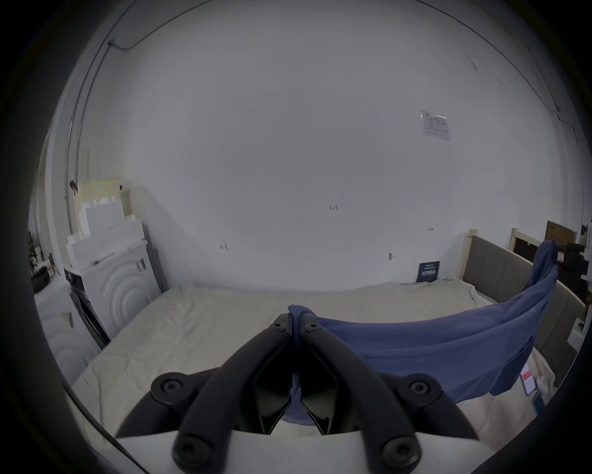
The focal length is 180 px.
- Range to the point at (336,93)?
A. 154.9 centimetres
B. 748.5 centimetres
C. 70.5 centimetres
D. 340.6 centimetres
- C. 70.5 centimetres
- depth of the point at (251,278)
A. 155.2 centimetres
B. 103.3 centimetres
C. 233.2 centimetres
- B. 103.3 centimetres
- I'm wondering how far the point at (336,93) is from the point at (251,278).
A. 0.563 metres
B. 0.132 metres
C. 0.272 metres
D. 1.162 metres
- D. 1.162 metres
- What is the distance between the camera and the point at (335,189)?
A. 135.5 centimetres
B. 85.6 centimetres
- B. 85.6 centimetres
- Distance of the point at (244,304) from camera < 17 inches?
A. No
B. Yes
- A. No
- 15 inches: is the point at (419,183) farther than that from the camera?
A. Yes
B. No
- A. Yes
